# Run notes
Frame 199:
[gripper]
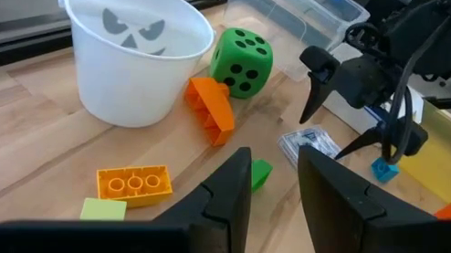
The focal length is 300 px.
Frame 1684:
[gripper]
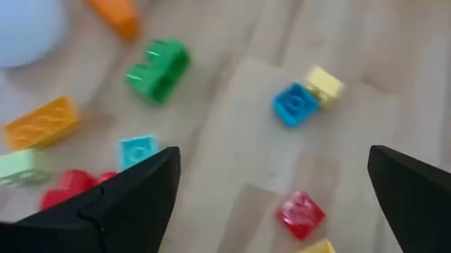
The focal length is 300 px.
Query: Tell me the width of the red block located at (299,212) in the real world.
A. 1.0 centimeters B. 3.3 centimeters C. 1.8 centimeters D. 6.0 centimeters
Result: B.
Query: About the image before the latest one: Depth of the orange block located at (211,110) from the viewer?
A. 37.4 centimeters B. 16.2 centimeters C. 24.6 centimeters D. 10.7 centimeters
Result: A.
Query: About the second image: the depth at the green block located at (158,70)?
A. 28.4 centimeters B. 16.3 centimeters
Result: A.
